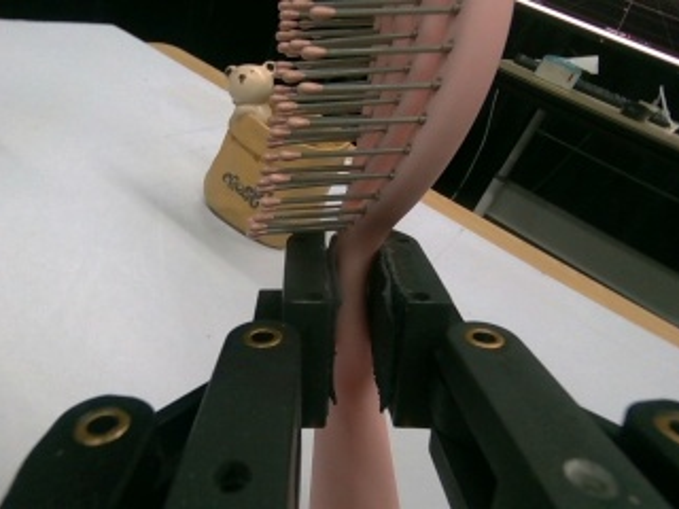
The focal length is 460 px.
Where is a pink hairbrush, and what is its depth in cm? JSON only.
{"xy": [389, 71], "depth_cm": 8.3}
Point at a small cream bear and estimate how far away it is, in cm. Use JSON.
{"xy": [251, 79], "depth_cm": 27.0}
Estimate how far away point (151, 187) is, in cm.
32.2
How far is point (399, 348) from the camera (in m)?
0.08
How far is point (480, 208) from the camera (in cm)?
166.8
